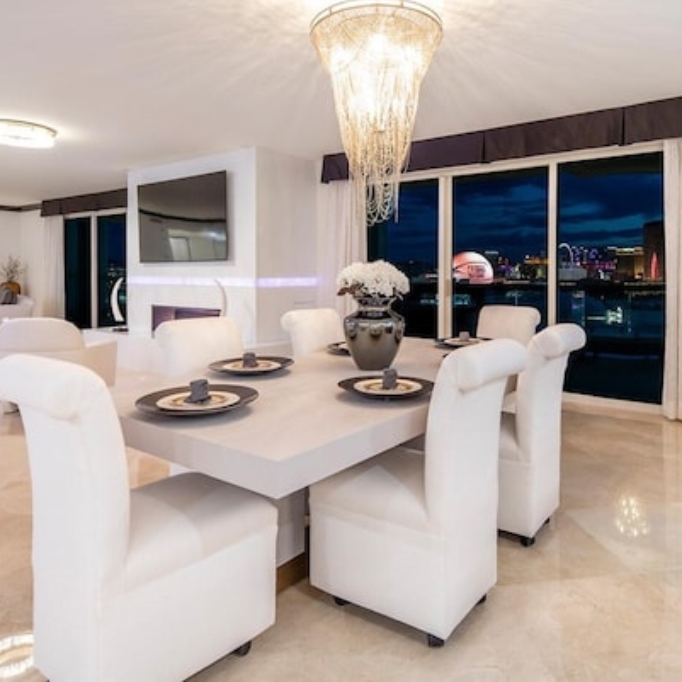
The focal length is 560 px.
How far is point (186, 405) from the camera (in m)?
1.794
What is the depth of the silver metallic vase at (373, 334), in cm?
247.9
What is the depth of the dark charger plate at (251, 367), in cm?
246.5
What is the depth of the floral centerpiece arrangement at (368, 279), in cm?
250.7
